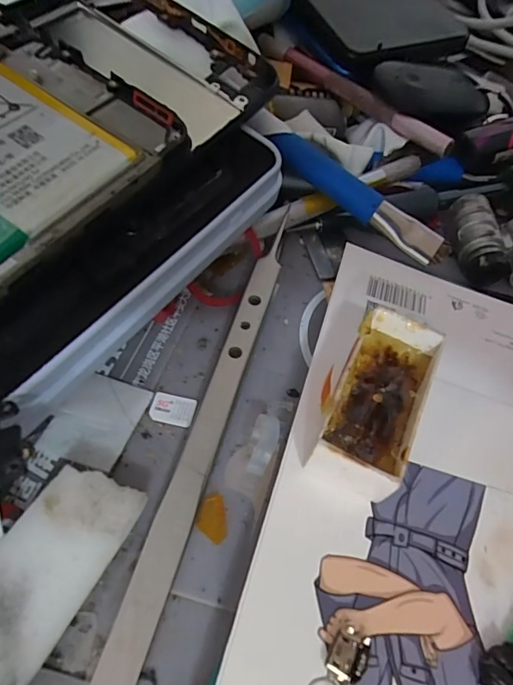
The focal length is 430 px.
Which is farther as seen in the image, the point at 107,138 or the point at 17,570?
the point at 107,138

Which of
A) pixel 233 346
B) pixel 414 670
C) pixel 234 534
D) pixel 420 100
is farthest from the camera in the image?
pixel 420 100

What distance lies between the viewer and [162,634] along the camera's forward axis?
0.093m

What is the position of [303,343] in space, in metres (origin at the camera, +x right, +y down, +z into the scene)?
(0.017, 0.002, 0.146)

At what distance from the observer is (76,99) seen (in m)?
0.133

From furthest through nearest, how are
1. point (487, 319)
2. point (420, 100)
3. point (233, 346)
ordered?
point (420, 100) > point (487, 319) > point (233, 346)

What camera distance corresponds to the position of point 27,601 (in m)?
0.084

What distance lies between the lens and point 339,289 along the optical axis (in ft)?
0.485

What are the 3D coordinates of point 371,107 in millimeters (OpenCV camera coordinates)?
(52, -101, 198)

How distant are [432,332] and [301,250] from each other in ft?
0.242

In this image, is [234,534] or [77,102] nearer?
[234,534]

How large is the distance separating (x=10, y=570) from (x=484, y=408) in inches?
4.98

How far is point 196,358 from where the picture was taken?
0.139 metres

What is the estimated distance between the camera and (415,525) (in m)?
0.100

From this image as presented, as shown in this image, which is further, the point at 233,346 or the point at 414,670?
the point at 233,346

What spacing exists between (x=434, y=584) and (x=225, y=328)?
0.097 meters

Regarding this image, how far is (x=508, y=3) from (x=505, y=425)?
0.286 metres

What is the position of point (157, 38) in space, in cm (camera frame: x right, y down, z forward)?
(-3.3, -10.4, 16.7)

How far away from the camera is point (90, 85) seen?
0.449 ft

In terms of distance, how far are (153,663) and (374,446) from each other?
6.9 centimetres

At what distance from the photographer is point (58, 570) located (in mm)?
88

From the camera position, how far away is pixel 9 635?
0.080 meters

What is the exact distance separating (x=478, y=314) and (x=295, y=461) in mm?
91
